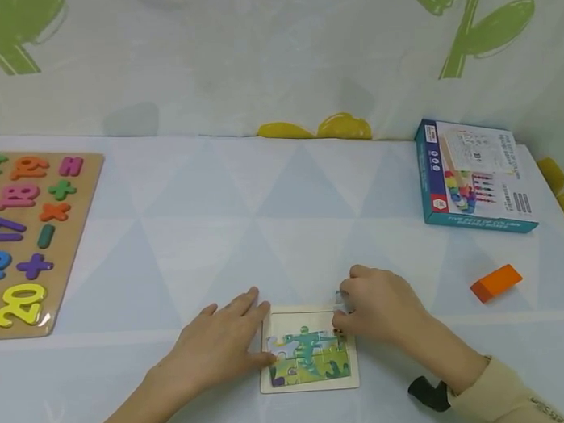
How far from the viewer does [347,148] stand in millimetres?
644

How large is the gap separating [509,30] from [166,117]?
0.526 metres

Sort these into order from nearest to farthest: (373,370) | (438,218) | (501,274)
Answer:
1. (373,370)
2. (501,274)
3. (438,218)

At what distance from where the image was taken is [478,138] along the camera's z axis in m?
0.616

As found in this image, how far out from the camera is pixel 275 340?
434mm

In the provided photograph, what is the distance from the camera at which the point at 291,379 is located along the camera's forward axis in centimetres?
40.8

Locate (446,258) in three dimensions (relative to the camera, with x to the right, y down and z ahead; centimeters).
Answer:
(23.6, 7.5, 51.3)

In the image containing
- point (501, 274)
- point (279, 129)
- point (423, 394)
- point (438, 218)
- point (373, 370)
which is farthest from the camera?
point (279, 129)

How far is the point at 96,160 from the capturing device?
2.008 feet

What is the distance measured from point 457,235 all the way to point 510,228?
0.264 ft

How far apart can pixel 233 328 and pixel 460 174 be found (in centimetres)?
42.5

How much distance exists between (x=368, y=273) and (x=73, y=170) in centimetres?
45.1

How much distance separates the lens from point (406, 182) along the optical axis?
0.591 metres

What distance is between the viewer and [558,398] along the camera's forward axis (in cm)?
38.7

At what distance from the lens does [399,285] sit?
0.377 metres

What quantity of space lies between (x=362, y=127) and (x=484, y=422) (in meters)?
0.511

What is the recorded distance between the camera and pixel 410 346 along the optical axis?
0.338m

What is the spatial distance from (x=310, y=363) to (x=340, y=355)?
37 millimetres

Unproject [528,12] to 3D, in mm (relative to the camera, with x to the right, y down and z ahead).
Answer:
(338, -304, 498)

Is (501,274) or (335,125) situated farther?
(335,125)

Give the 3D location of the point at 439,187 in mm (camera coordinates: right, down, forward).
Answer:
(237, -41, 546)

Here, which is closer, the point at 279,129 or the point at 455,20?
the point at 455,20

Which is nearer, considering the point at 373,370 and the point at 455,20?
the point at 373,370
